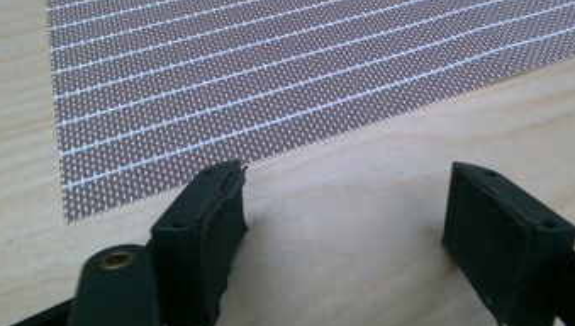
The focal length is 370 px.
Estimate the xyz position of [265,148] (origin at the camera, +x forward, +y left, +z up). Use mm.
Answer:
(122, 7, 5)

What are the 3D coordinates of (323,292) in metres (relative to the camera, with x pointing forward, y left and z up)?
(0.098, -0.010, -0.035)

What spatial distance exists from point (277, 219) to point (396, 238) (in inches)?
1.38

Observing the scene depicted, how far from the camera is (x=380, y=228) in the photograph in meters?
0.11

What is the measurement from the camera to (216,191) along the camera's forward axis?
0.08 meters

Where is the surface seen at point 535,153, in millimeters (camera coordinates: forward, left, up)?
(115, -82, 3)

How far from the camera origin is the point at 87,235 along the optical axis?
0.11m

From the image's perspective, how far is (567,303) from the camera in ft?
0.20

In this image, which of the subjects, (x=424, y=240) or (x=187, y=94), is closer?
(x=424, y=240)

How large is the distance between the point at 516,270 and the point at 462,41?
0.10 metres

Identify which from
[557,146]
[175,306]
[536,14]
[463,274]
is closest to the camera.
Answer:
[175,306]

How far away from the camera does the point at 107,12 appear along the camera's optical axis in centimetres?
16.0

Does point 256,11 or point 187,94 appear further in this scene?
point 256,11

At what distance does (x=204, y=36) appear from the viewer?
0.15 m

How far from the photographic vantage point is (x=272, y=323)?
0.312 feet

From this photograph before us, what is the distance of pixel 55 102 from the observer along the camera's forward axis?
0.448 ft

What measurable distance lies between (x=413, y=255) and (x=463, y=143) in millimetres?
44

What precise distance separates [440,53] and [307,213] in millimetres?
83

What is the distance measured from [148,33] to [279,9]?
0.05m

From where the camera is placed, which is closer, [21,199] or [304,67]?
[21,199]

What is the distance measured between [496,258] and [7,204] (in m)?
0.14

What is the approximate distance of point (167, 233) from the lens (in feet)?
0.21

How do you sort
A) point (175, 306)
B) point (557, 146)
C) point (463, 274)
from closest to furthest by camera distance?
point (175, 306) → point (463, 274) → point (557, 146)
